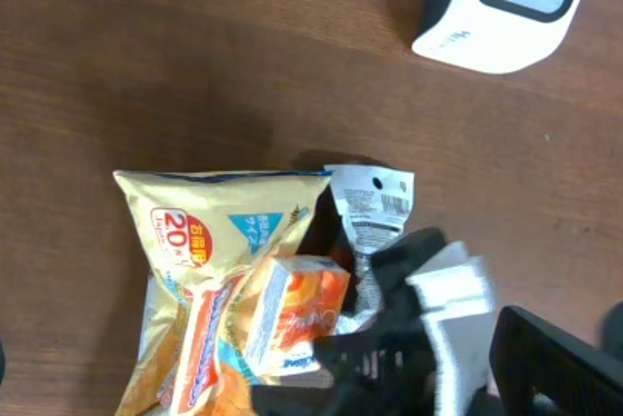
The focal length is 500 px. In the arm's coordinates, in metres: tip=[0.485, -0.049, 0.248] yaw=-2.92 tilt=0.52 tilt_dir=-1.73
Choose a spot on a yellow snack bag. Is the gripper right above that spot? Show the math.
Yellow snack bag: at (223, 219)
Where the gripper would land: (179, 230)
Gap right in the picture ~ 0.026 m
Gap up in the picture ~ 0.005 m
Picture right, in the arm's axes = (cos(yaw), sin(yaw)) = (cos(-2.92), sin(-2.92)) = (-0.976, -0.220)
Picture up, in the arm's axes = (-sin(yaw), cos(yaw)) = (0.220, -0.976)
Move = gap right * picture right + gap up * picture up = 0.026 * (-0.976, -0.220) + 0.005 * (0.220, -0.976) = (-0.024, -0.011) m
Goal = tip + move = (0.485, -0.049) + (-0.024, -0.011) = (0.461, -0.060) m
Length of the move = sqrt((-0.024)**2 + (-0.011)**2) = 0.026 m
Lined up (within 0.02 m)? 0.026 >= 0.02, so no
